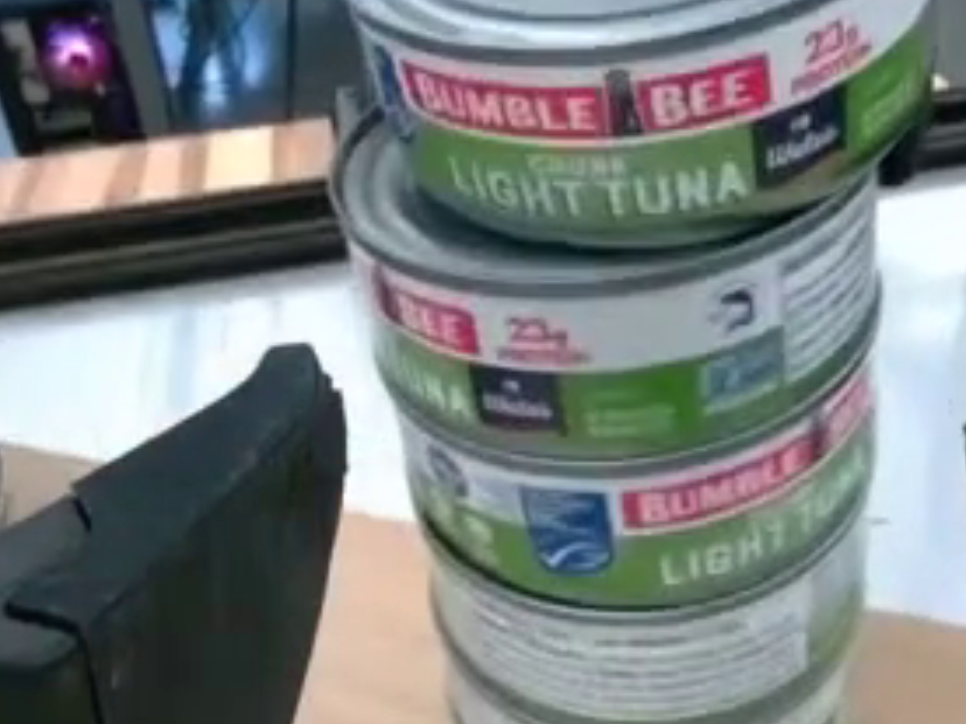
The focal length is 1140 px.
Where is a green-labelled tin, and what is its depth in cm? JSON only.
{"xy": [558, 351], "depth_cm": 15.2}
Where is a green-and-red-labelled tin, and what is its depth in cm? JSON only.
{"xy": [673, 529], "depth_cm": 16.7}
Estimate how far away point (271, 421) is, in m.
0.087
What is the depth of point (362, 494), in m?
0.519
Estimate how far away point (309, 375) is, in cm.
9.7
